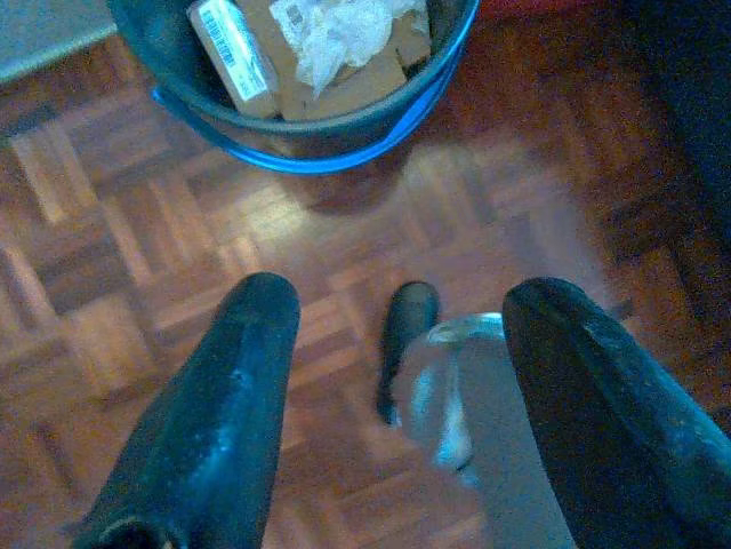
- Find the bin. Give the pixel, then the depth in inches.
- <299, 108>, 17.9 inches
